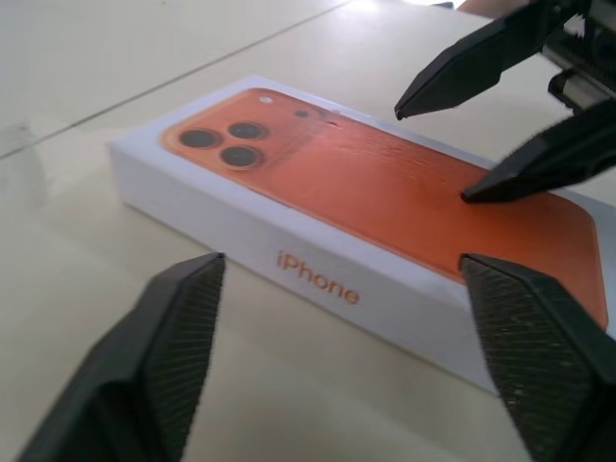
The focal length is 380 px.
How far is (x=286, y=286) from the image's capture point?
143 millimetres

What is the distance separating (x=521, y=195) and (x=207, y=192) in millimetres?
117

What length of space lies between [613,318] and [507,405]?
0.07 meters

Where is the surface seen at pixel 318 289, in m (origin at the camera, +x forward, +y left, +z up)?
(0.134, -0.004, -0.020)

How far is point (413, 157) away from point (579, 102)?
0.07m

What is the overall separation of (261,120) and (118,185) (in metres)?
0.07

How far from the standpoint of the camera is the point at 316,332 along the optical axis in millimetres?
132

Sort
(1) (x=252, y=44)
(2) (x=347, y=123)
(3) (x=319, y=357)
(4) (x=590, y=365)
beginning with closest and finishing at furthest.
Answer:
(4) (x=590, y=365) → (3) (x=319, y=357) → (2) (x=347, y=123) → (1) (x=252, y=44)

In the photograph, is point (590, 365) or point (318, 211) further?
point (318, 211)

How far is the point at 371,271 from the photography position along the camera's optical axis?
11.7 centimetres

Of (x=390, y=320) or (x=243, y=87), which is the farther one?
(x=243, y=87)

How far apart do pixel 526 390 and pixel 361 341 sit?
67 mm

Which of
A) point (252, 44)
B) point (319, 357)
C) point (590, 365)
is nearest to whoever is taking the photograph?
point (590, 365)

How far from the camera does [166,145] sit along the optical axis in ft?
0.49

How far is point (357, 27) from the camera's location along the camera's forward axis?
42.8 cm

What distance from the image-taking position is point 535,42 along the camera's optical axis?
0.16 meters

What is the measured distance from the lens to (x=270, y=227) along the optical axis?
0.13m

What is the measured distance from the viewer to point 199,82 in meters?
0.27

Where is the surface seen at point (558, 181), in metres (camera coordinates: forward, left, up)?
(0.135, -0.090, 0.018)

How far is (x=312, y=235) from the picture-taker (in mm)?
123

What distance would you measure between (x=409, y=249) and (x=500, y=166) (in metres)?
0.05

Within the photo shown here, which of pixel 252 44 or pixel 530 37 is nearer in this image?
pixel 530 37

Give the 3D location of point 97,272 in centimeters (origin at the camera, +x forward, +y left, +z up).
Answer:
(13.9, 7.7, -1.5)
